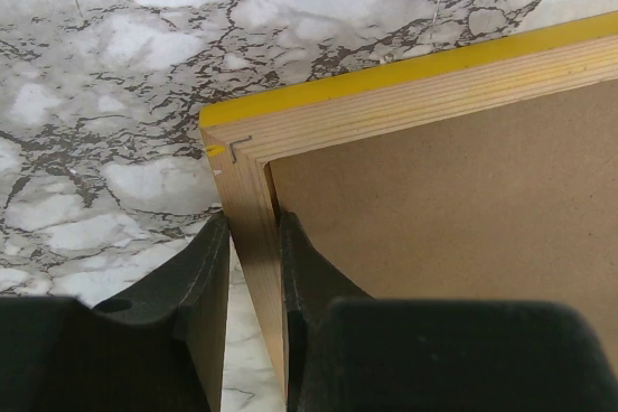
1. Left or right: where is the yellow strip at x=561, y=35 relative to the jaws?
Right.
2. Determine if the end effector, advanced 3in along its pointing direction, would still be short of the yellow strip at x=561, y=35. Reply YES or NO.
NO
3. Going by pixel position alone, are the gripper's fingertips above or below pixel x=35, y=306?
Above.
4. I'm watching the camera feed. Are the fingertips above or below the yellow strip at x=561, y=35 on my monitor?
Below.
